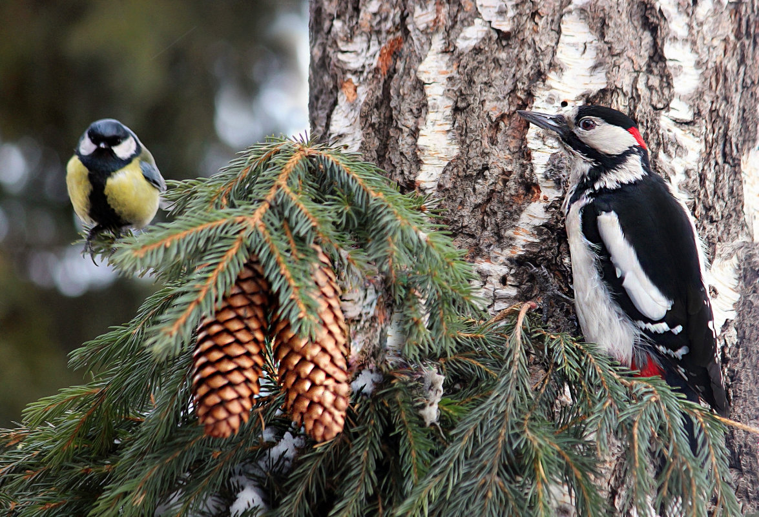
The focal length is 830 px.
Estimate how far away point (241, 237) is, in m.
0.447
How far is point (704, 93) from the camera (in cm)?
68.7
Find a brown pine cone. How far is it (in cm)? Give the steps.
Location: (316, 363)
Endpoints: (313, 437), (321, 249)
Span in pixels = sqrt((321 - 313)**2 + (437 - 249)**2) = 188 px
Real span ~ 10.5 cm
Depth = focal length * real span / span in pixels = 830 * 10.5 / 188 = 46.4 cm
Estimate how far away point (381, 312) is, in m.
0.522
